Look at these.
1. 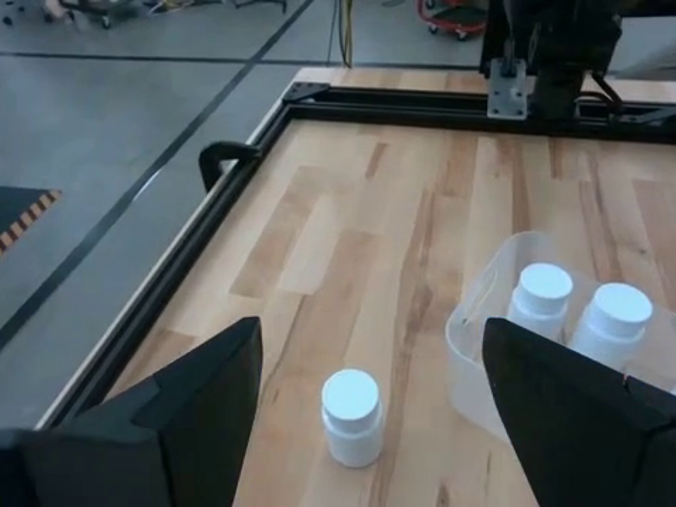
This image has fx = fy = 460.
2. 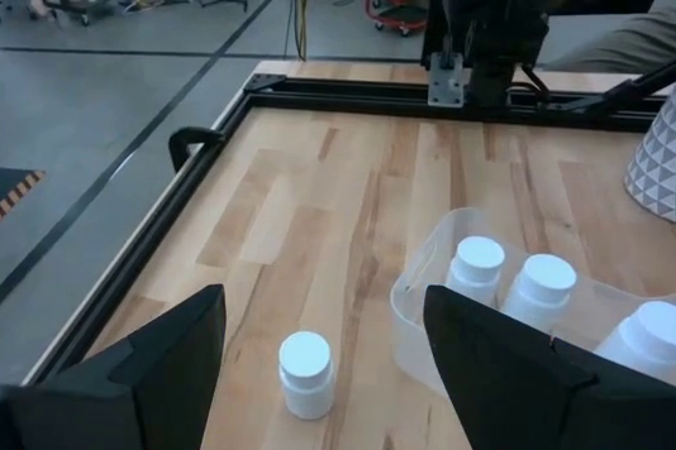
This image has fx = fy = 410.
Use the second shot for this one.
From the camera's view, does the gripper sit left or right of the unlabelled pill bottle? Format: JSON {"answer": "left"}
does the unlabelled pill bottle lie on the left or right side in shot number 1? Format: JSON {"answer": "right"}
